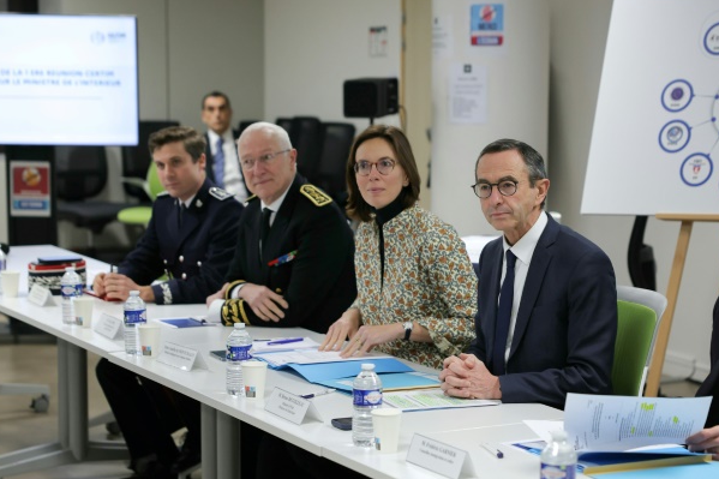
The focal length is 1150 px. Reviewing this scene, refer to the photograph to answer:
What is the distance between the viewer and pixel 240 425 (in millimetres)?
3604

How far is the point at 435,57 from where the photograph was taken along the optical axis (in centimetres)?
683

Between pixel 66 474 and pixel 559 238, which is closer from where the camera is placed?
pixel 559 238

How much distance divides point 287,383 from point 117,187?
25.3 feet

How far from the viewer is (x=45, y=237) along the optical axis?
7379 millimetres

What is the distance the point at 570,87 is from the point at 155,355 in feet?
13.8

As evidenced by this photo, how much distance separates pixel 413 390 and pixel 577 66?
4.43 m

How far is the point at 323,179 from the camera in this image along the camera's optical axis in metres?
9.32

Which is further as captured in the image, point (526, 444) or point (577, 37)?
point (577, 37)

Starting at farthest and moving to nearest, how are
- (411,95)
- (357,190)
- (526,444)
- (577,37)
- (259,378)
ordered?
(411,95), (577,37), (357,190), (259,378), (526,444)

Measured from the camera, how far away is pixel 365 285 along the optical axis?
145 inches

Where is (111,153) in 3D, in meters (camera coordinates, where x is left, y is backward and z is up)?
(2.24, -10.38, 0.78)

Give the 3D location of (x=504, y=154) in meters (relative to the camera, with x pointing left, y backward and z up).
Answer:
(-0.38, -2.96, 0.22)

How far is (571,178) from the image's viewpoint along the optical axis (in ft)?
23.2

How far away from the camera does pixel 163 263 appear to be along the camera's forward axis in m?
5.07

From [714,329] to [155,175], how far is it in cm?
669

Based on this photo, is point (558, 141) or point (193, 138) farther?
point (558, 141)

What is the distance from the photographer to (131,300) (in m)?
3.66

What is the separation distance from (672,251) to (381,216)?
3128mm

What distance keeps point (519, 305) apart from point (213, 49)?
27.6 ft

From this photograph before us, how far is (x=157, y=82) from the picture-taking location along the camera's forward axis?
1074 centimetres

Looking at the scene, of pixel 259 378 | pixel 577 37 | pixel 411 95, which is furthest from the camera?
pixel 411 95

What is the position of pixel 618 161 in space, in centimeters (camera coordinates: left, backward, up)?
(-108, -477, 33)
